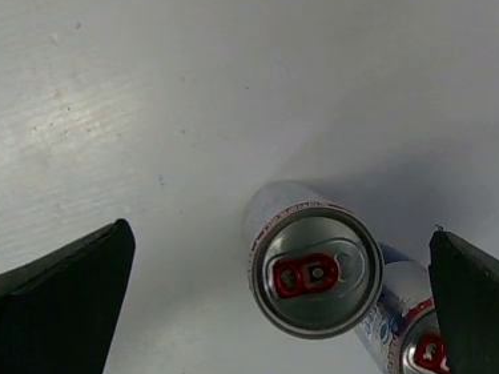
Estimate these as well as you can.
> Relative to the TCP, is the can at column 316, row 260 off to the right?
Yes.
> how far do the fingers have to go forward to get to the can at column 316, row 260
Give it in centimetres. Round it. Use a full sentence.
For the fingertips to be even with the can at column 316, row 260, the arm must advance 2 cm.
